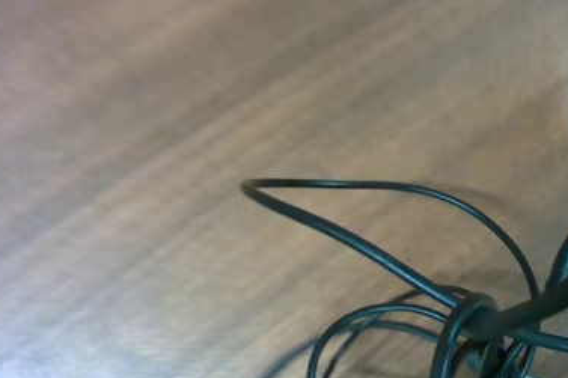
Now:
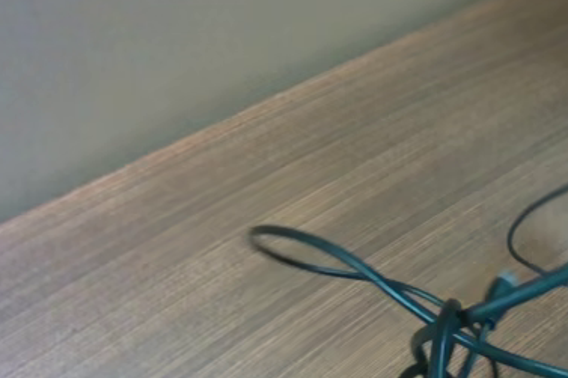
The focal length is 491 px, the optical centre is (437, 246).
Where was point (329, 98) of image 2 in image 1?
out of view
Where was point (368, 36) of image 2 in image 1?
out of view
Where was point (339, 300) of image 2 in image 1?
[235, 145]
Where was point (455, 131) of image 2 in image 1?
out of view
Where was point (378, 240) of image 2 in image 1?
[295, 51]
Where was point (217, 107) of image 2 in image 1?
out of view
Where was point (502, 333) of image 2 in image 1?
[481, 198]
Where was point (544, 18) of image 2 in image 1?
out of view
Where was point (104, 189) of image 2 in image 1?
out of view
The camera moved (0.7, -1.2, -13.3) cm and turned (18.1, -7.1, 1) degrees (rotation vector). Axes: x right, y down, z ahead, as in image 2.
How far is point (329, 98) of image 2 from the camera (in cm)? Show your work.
Match in image 1: out of view, so can't triangulate
Estimated depth ≈ 53.6 cm
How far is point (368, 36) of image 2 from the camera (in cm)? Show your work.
Match in image 1: out of view, so can't triangulate
Estimated depth ≈ 58.2 cm
